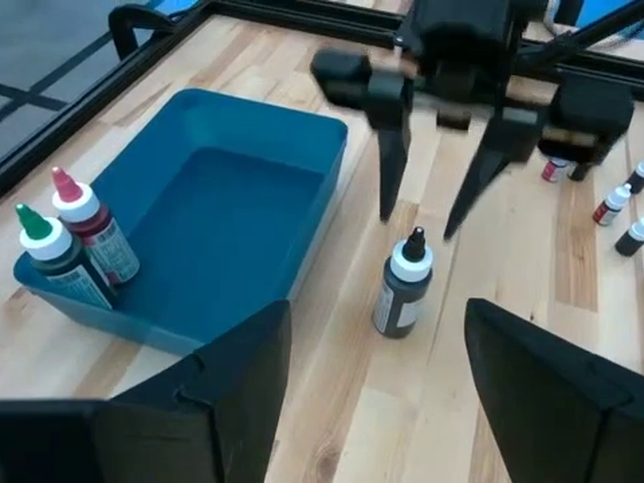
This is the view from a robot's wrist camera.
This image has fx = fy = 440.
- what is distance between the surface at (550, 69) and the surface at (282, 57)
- ~37.8 centimeters
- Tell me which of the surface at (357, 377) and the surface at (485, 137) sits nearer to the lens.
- the surface at (485, 137)
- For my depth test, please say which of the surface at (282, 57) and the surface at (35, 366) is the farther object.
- the surface at (282, 57)
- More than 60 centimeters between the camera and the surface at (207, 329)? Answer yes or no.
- no
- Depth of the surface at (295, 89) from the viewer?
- ~57.7 centimeters
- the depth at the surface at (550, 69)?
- ~58.9 centimeters
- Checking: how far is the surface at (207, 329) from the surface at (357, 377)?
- ~12.9 centimeters
